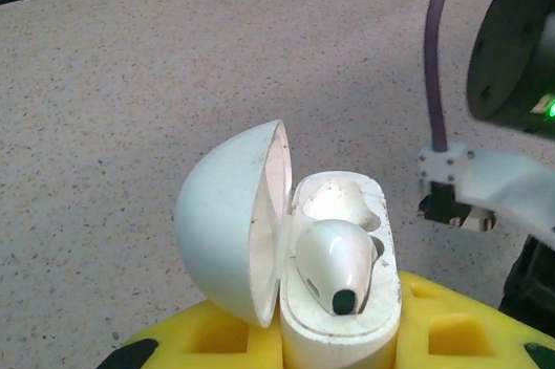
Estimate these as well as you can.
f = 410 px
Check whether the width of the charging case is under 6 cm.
yes
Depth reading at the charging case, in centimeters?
The depth at the charging case is 6.4 cm.
